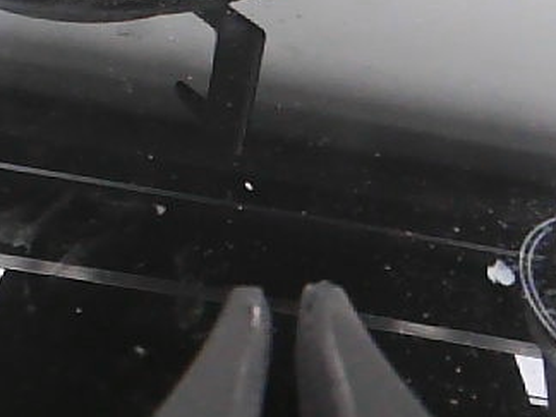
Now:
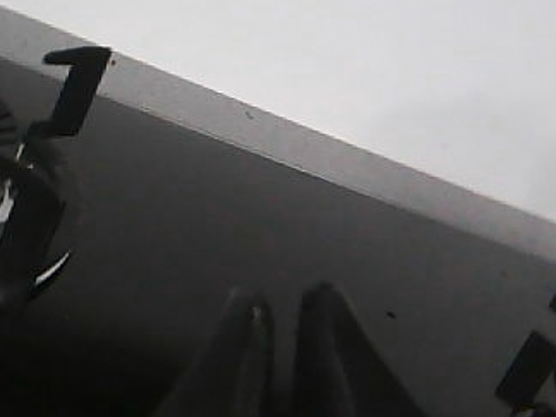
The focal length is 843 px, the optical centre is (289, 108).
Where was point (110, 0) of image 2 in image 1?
out of view
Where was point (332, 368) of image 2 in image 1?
on the gripper
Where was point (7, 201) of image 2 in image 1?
out of view
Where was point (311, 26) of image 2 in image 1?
out of view
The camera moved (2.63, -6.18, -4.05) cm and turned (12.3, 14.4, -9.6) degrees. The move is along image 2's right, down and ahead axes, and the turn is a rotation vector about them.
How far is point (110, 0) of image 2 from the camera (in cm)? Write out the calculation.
In image 1: out of view, so can't triangulate
Depth by eye: about 58.5 cm
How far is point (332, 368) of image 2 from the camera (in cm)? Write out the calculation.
In image 1: it moves with the camera, so can't triangulate
Depth by eye: about 8.5 cm
